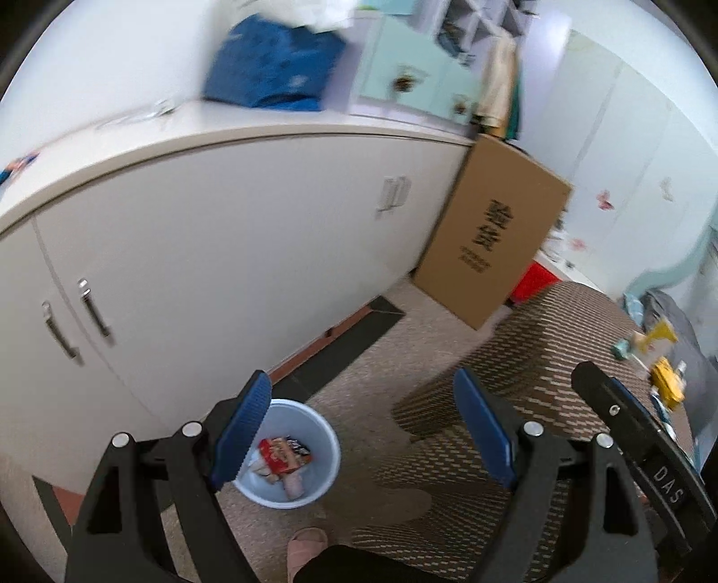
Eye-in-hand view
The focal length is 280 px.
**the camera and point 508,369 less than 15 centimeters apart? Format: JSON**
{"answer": false}

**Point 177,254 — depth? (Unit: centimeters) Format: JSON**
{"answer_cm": 32.9}

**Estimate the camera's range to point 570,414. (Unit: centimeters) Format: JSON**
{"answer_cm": 17.7}

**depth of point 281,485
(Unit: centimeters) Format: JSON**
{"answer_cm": 59.0}

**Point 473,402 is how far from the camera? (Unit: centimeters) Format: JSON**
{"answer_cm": 9.0}

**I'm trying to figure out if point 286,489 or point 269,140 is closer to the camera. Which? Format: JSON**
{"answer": "point 269,140"}

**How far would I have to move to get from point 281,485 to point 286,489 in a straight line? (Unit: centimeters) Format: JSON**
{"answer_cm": 1.9}

